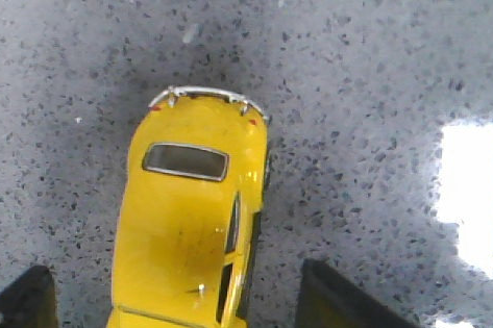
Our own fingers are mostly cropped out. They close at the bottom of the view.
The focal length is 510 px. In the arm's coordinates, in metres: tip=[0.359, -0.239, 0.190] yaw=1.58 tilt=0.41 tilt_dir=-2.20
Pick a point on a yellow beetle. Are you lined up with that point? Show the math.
Yellow beetle: at (193, 200)
Going straight down, the gripper lands at: (199, 288)
Error right in the image ≈ -0.003 m
Error up in the image ≈ 0.024 m
Image right, in the arm's axes = (cos(yaw), sin(yaw)) = (cos(1.58), sin(1.58)) = (-0.009, 1.000)
Image up, in the arm's axes = (-sin(yaw), cos(yaw)) = (-1.000, -0.009)
Move = error right × image right + error up × image up = -0.003 × (-0.009, 1.000) + 0.024 × (-1.000, -0.009) = (-0.024, -0.003) m
New position = tip + move = (0.359, -0.239) + (-0.024, -0.003) = (0.335, -0.242) m
Distance to move = √((-0.024)² + (-0.003)²) = 0.024 m
Lined up (within 0.02 m)? 0.024 ≥ 0.02, so no
